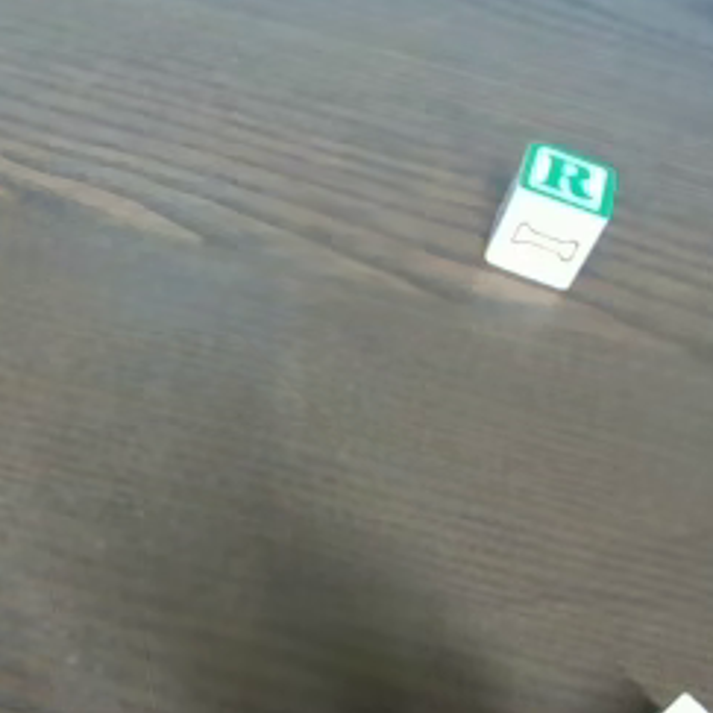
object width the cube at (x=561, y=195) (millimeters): 31
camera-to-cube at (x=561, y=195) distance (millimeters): 291
